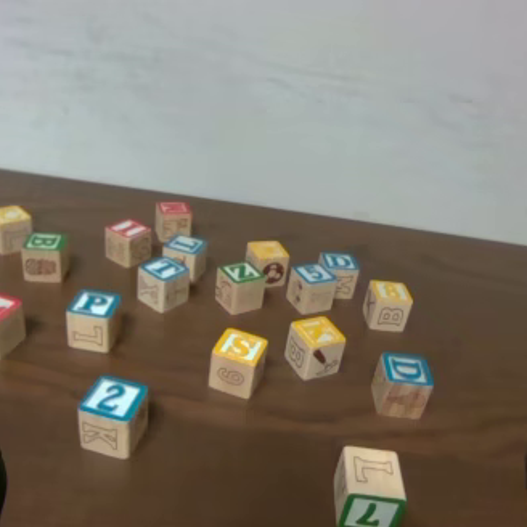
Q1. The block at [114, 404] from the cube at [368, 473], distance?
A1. 13.9 centimeters

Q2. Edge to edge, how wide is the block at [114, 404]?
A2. 3.9 centimeters

